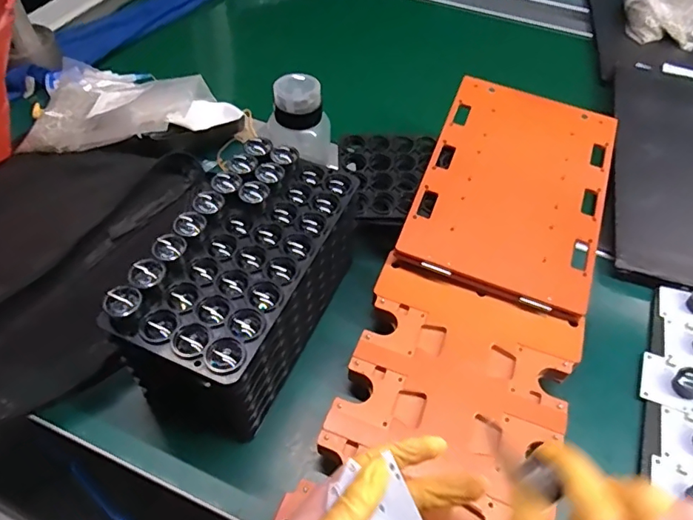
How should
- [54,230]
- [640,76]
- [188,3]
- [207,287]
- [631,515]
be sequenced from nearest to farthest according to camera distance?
[631,515] → [207,287] → [54,230] → [640,76] → [188,3]

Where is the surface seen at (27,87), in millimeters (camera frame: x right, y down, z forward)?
(-384, -208, 601)

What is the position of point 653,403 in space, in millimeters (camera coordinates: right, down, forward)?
(243, 113, 395)

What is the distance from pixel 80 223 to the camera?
446mm

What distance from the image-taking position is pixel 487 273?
0.412 metres

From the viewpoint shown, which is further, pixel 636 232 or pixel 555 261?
pixel 636 232

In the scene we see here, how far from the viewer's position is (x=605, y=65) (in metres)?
0.680

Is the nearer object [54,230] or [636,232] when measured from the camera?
[54,230]

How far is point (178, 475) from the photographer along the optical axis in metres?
0.362

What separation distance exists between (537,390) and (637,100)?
44.1 cm

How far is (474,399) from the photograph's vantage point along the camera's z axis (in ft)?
1.195

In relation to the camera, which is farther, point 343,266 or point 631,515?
point 343,266

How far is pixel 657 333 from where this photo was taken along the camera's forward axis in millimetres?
435

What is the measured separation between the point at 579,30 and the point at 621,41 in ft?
0.244

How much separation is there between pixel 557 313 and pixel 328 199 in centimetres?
20.6

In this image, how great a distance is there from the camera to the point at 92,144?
539 millimetres

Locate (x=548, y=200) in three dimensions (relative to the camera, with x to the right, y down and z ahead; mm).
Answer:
(183, -54, 450)

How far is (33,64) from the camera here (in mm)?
604

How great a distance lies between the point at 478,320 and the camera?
0.403 metres

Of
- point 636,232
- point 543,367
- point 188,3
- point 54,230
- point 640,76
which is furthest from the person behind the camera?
point 188,3

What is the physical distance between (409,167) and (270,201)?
0.158m

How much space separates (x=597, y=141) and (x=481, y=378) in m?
0.275

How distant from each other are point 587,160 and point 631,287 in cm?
12.6
